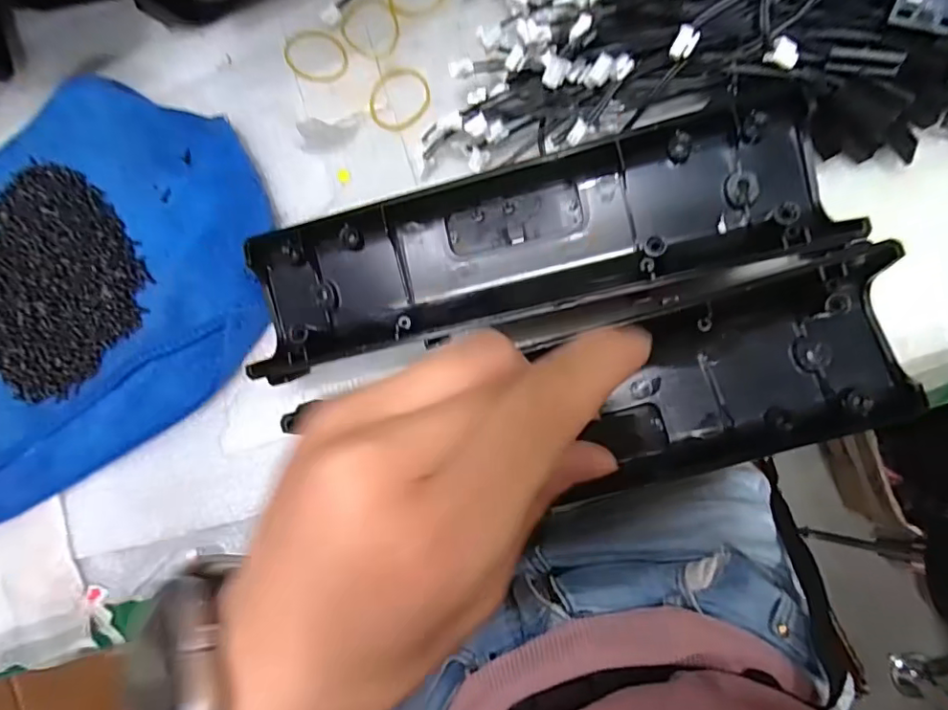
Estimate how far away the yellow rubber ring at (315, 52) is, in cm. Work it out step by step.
Endpoints: (283, 55), (348, 56)
Actual span ≈ 3.2 cm
Apparent span = √((348 − 283)² + (56 − 55)²) = 65 px
Focal length ≈ 550 px
Distance = focal length × actual span / apparent span = 550 × 3.2 / 65 = 27.1 cm
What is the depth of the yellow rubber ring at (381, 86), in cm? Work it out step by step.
Endpoints: (400, 67), (399, 131)
Actual span ≈ 3.1 cm
Apparent span = √((400 − 399)² + (131 − 67)²) = 64 px
Distance = focal length × actual span / apparent span = 550 × 3.1 / 64 = 26.6 cm
